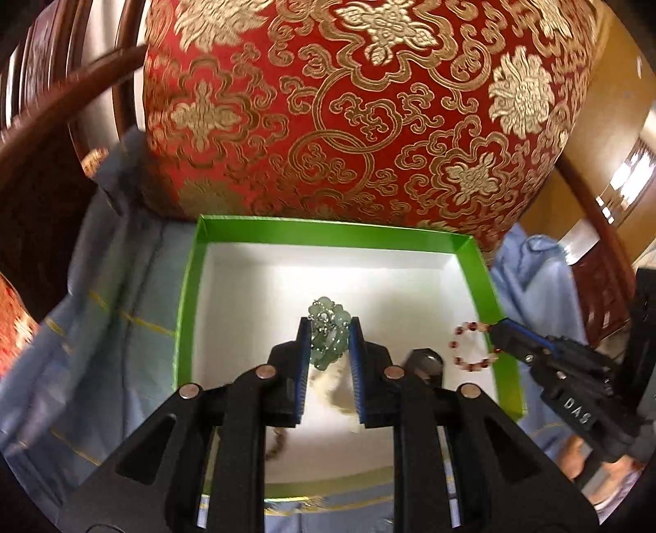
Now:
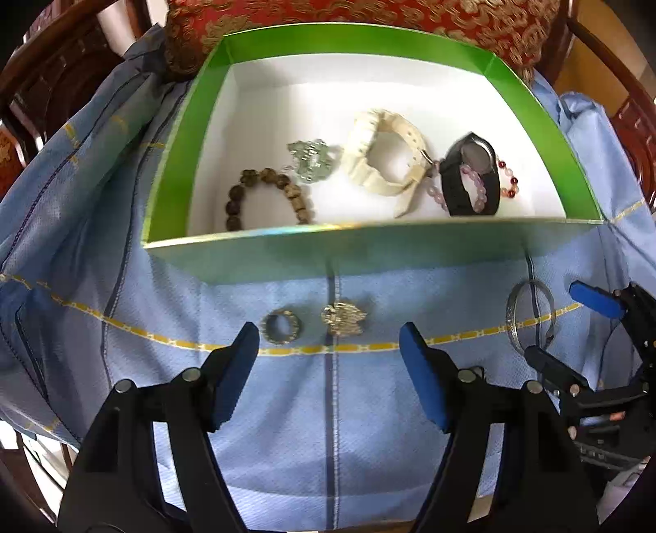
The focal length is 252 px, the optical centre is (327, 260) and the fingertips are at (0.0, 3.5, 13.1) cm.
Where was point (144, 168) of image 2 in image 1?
[130, 351]
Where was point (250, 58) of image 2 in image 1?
[228, 239]
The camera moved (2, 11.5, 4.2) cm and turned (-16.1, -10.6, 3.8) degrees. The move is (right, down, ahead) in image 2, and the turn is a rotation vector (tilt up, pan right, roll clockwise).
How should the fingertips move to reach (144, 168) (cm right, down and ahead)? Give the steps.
Match in image 1: (130, 351)
Lens distortion: too large to triangulate
Estimated depth ≈ 16.4 cm
Right of the camera ≈ -15.7 cm
Down from the camera ≈ -7.9 cm
From the fingertips = (right, down, depth) - fingertips = (-15.7, -7.9, 16.4) - (0.0, 3.5, 13.1) = (-15.7, -11.4, 3.3) cm
Between the fingers? no
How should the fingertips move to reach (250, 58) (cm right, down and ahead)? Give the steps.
Match in image 1: (228, 239)
Lens distortion: too large to triangulate
Estimated depth ≈ 16.8 cm
Right of the camera ≈ -7.1 cm
Down from the camera ≈ -18.7 cm
From the fingertips = (right, down, depth) - fingertips = (-7.1, -18.7, 16.8) - (0.0, 3.5, 13.1) = (-7.1, -22.2, 3.7) cm
Between the fingers? no
